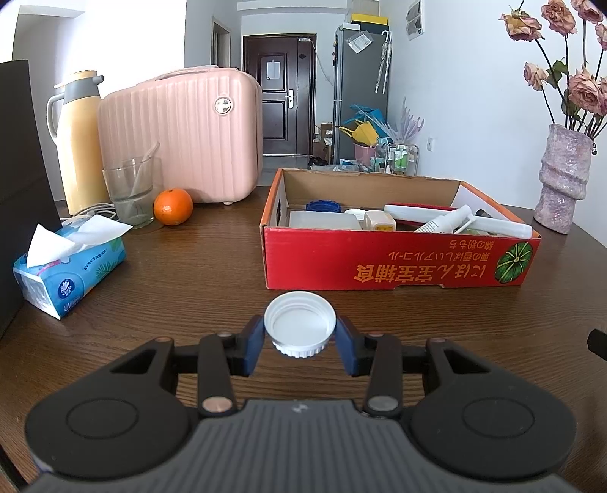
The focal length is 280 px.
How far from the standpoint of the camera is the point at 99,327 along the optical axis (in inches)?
8.86

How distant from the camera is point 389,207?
418mm

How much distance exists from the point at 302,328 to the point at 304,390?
8.1cm

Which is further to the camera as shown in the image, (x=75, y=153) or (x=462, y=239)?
(x=75, y=153)

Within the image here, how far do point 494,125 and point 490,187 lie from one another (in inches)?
11.66

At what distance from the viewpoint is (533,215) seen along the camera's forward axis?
0.550 metres

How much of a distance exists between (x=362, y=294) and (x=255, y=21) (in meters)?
5.088

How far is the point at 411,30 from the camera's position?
65.92 inches

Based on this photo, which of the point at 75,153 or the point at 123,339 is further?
the point at 75,153

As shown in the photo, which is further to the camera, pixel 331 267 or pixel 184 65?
pixel 184 65

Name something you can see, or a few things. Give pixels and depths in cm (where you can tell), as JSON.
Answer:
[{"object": "blue lid", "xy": [323, 206]}, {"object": "red cardboard box", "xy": [398, 262], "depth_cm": 27.0}, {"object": "white plastic cap", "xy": [300, 324], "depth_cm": 13.9}, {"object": "wooden table", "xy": [182, 266], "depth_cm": 32.8}]

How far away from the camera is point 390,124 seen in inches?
103.14

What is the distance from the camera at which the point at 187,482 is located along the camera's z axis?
3.4 cm

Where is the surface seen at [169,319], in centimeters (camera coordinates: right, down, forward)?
(-12.7, 6.4, 24.6)

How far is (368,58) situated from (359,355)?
10.507ft

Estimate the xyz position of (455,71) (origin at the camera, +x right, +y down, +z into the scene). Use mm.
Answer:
(899, -1056, 1221)

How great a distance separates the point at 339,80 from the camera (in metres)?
2.594

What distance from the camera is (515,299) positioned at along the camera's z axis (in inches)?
10.63
